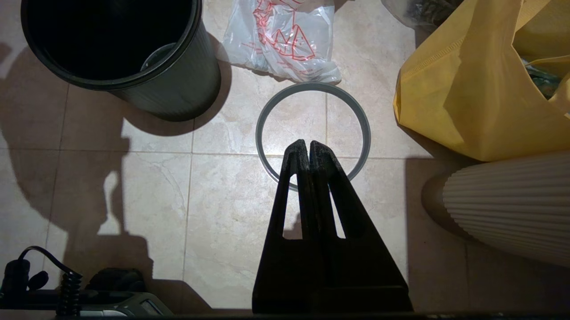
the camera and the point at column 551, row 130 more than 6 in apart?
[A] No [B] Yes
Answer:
B
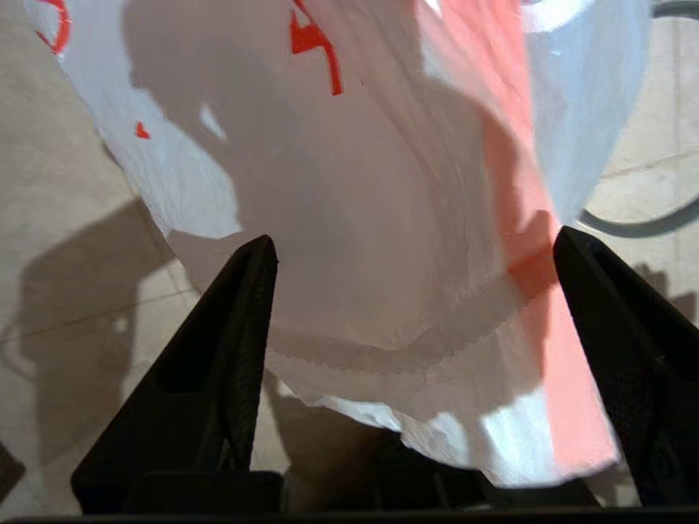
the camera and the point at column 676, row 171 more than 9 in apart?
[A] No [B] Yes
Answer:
B
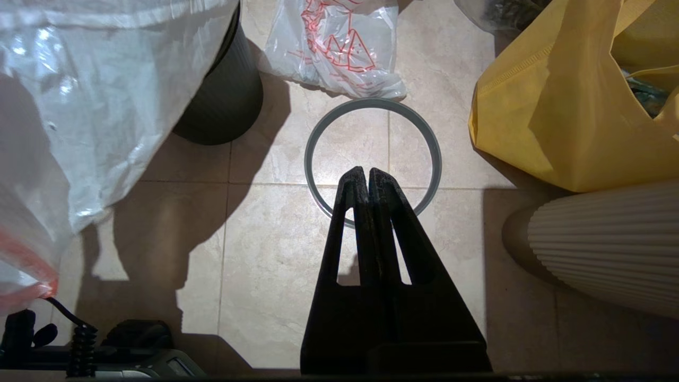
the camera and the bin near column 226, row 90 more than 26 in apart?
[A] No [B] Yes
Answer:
A
